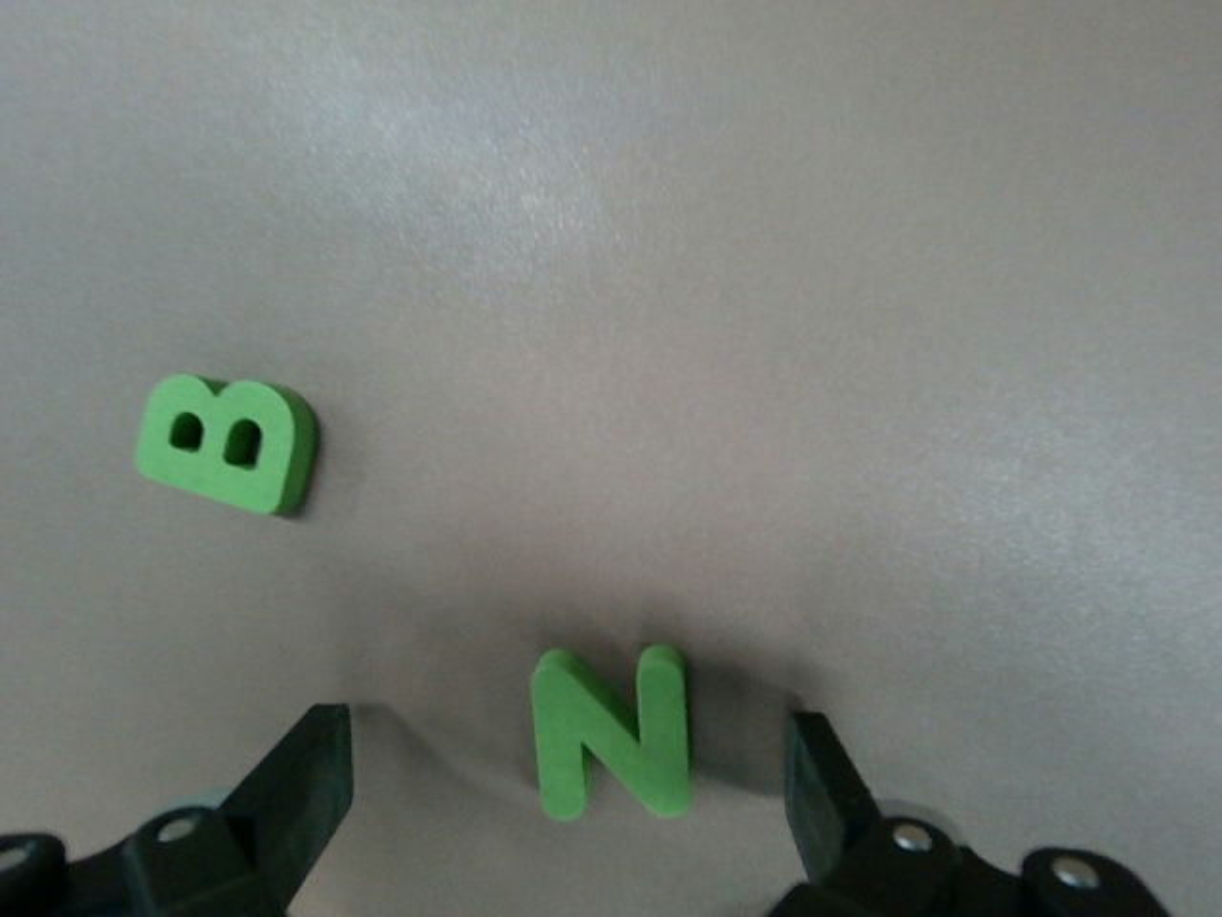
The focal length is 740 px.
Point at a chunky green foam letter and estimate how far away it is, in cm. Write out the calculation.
Location: (583, 725)
Endpoints: (538, 738), (686, 729)
Size in the image = √((686 − 538)² + (738 − 729)²) = 148 px
Actual size ≈ 2.9 cm
Depth = focal length × actual size / size in the image = 740 × 2.9 / 148 = 14.5 cm
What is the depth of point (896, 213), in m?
0.137
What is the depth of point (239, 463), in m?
0.146
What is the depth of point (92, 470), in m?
0.154
